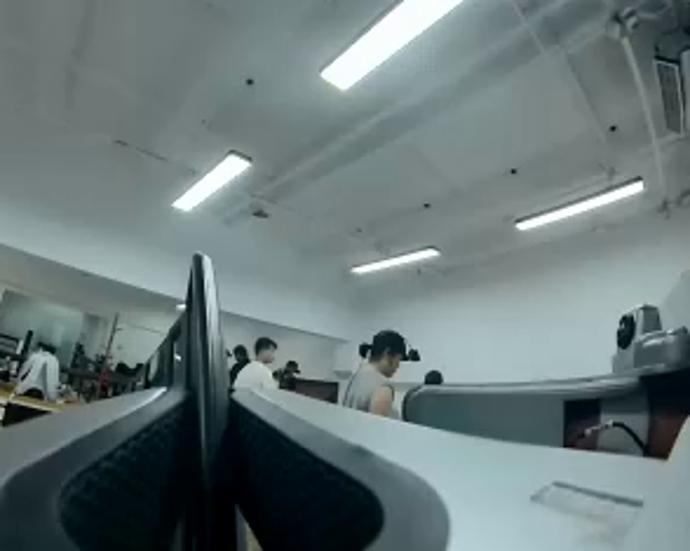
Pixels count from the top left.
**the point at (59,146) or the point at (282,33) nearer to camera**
The point at (282,33).

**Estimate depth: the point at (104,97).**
Approximately 2.54 m.

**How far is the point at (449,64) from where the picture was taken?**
Approximately 2.54 m.

